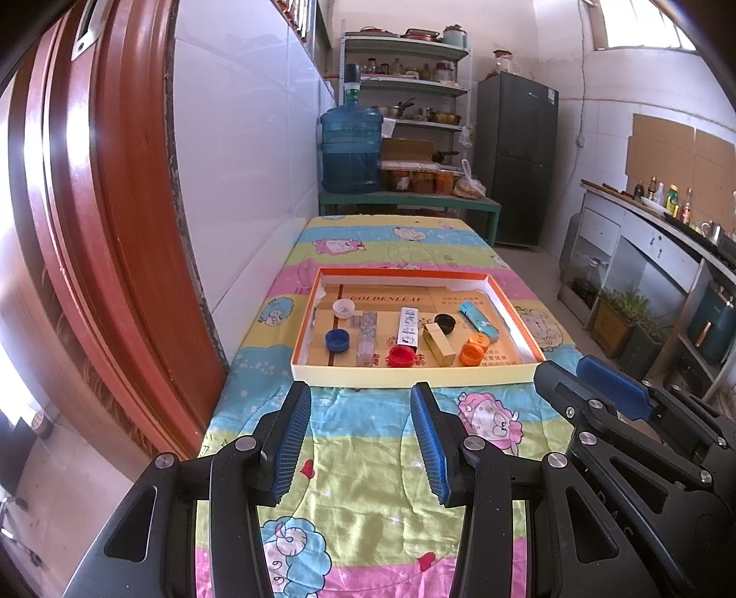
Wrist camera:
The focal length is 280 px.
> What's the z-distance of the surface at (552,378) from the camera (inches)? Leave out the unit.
4.5
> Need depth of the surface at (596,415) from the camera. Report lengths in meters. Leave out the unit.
0.074
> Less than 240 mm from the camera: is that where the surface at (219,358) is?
No.
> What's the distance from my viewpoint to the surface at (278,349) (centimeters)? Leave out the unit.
35.2
